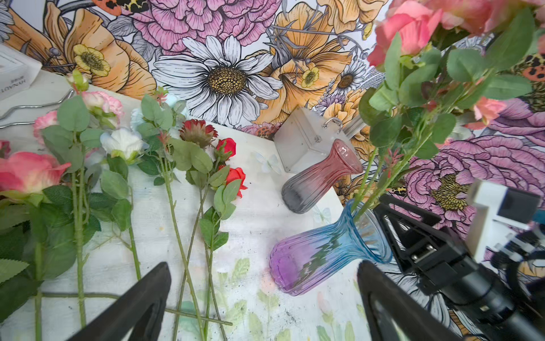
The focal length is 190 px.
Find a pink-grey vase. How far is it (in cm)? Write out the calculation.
Pixel: (305, 188)
Opposite edges: (284, 202), (353, 152)
Size in the image = √((353 − 284)² + (202 − 152)²) = 85 px
True size ≈ 22.8 cm
Depth = focal length × true size / size in the image = 190 × 22.8 / 85 = 51.0 cm
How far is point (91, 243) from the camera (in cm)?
27.2
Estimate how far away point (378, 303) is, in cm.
8.1
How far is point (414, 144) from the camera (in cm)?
27.0
